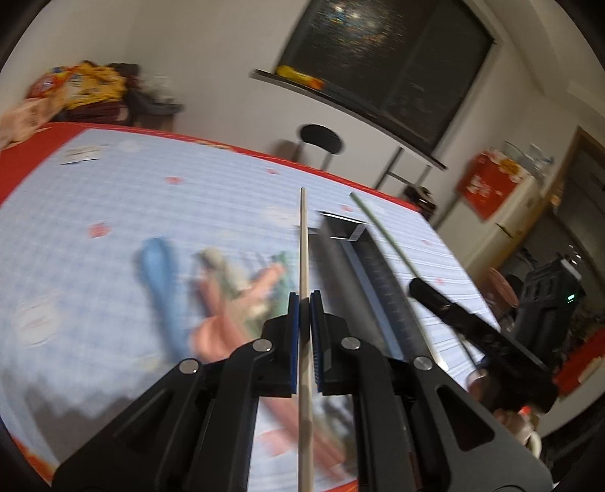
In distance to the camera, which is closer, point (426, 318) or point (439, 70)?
point (426, 318)

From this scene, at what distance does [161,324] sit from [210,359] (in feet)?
0.195

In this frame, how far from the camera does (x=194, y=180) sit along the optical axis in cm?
35.7

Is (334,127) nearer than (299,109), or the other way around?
(299,109)

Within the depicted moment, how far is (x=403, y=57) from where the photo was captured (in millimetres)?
1060

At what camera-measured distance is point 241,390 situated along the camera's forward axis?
0.191 ft

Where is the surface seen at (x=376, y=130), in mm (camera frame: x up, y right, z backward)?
(715, 466, -1304)

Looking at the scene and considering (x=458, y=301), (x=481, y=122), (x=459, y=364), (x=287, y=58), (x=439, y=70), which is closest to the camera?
(x=459, y=364)

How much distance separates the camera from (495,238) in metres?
1.368

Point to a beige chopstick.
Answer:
(303,235)

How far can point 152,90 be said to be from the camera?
0.661 m

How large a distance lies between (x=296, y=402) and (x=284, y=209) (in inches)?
12.24

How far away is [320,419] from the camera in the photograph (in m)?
0.167

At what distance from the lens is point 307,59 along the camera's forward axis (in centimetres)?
101.2

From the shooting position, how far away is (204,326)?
17.8cm

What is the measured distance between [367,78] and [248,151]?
1.149m

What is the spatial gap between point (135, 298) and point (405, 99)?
1775 mm

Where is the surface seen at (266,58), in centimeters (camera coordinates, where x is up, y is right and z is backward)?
(93.6, -18.2, -89.5)
